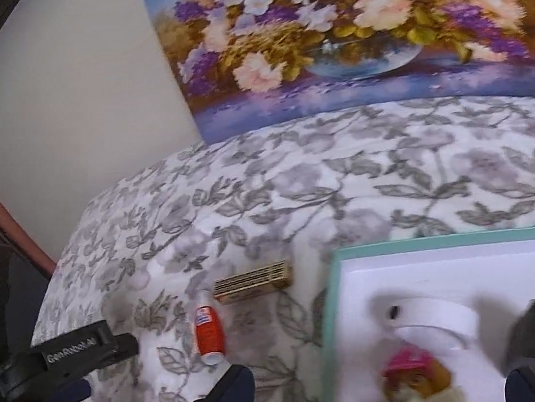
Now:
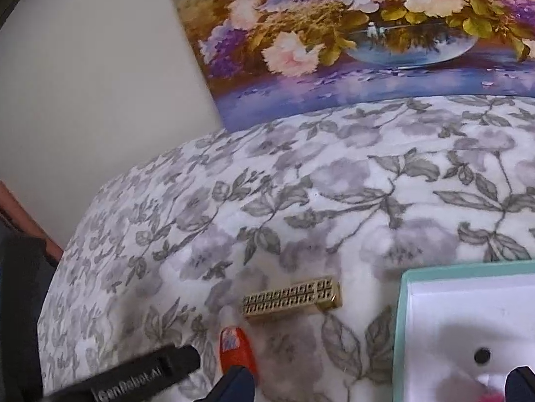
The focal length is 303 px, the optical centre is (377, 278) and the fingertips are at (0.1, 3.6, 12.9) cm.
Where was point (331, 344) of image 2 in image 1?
[283, 316]
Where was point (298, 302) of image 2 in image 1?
[257, 283]
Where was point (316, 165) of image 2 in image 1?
[278, 170]
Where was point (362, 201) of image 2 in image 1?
[314, 198]
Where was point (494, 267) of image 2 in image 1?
[416, 242]
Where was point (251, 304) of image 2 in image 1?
[220, 287]
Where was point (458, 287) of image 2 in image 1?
[385, 263]
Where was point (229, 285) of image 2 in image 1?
[205, 275]
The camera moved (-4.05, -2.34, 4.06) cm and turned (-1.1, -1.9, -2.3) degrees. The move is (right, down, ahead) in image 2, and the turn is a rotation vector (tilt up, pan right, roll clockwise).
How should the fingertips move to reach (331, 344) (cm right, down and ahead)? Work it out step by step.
In image 1: (283, 316)
Lens distortion: too large to triangulate
Depth ≈ 21.6 cm
Right of the camera = (x - centre x) × depth / focal length = (331 - 377) × 21.6 / 303 = -3.3 cm
Down from the camera = (y - centre y) × depth / focal length = (344 - 278) × 21.6 / 303 = 4.7 cm
Offset = (right, down, depth) - fingertips = (-3.3, 4.7, 21.6) - (0.1, 3.6, 12.9) = (-3.4, 1.1, 8.7) cm
Would the fingertips close on that exact spot? no
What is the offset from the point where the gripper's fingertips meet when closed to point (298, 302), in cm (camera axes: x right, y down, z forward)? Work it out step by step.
In image 1: (257, 283)
Lens distortion: too large to triangulate
Depth ≈ 22.3 cm
Right of the camera ≈ -6.0 cm
Down from the camera ≈ 1.8 cm
Offset = (right, down, depth) - fingertips = (-6.0, 1.8, 22.3) - (0.1, 3.6, 12.9) = (-6.1, -1.8, 9.4) cm
Would the fingertips close on that exact spot? no
